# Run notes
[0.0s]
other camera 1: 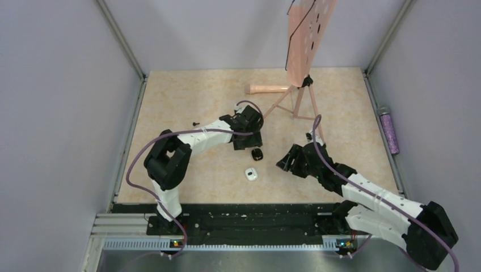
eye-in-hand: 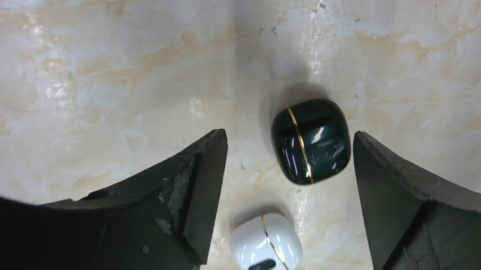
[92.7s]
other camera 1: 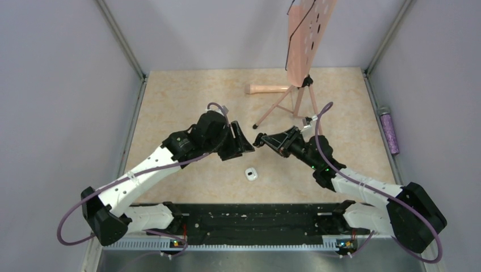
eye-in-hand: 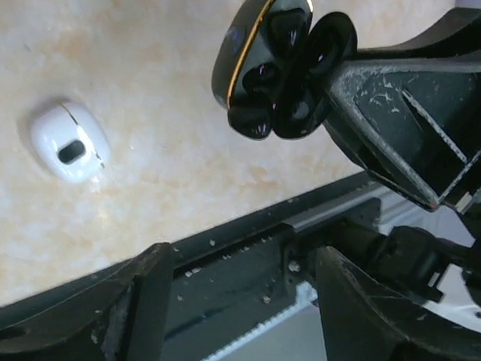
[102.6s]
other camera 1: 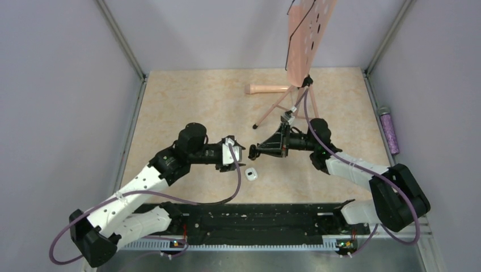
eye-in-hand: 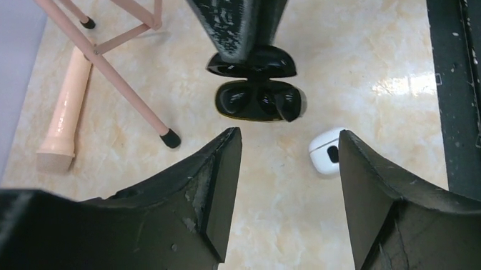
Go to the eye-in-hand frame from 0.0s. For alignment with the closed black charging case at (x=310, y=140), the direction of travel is right.
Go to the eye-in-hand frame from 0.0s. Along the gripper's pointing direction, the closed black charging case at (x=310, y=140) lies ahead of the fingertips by 1.0 cm.
